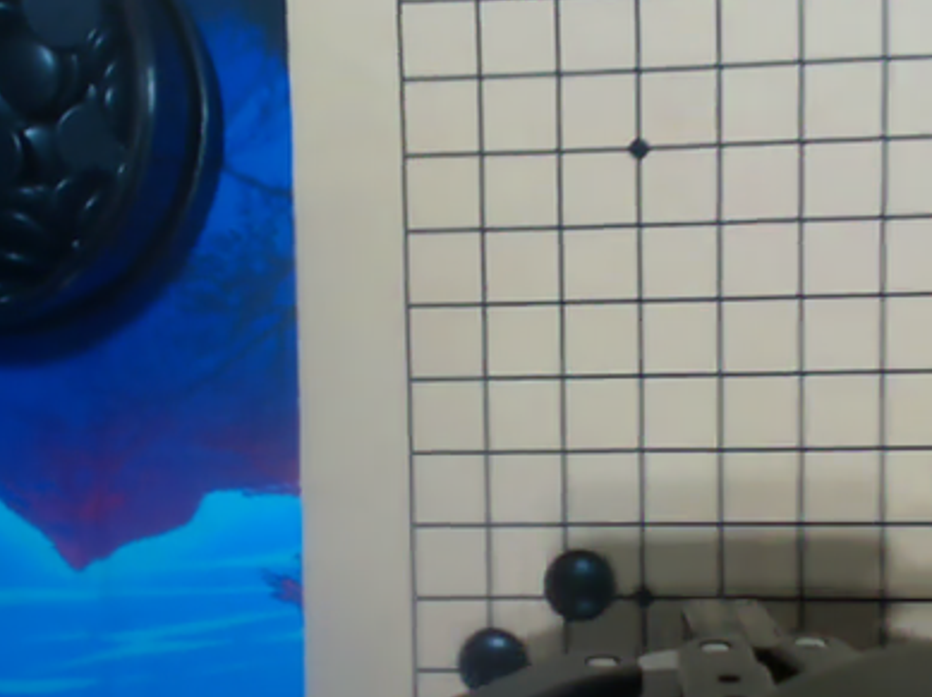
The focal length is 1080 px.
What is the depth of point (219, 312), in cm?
33.6
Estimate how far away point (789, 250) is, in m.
0.321
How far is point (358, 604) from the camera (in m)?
0.339
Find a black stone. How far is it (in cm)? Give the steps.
Position in the image: (492, 657)
Edge pixels: (458, 668), (522, 641)
Size in pixels = √((522 − 458)² + (668 − 641)²) = 69 px
Actual size ≈ 2.2 cm
Depth = focal length × actual size / size in pixels = 1080 × 2.2 / 69 = 34.4 cm
